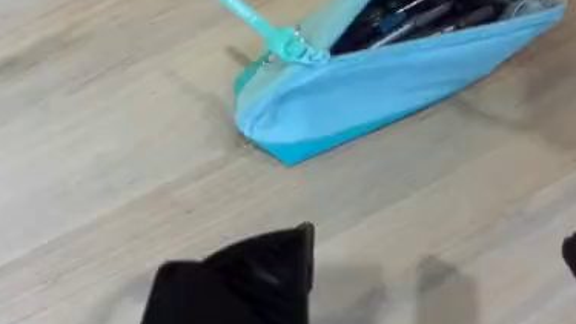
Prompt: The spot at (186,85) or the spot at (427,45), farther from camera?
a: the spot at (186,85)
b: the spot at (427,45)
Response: a

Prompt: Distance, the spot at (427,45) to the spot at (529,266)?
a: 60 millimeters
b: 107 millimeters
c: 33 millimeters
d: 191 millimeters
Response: d

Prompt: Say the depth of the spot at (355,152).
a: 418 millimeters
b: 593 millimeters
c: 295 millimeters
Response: a

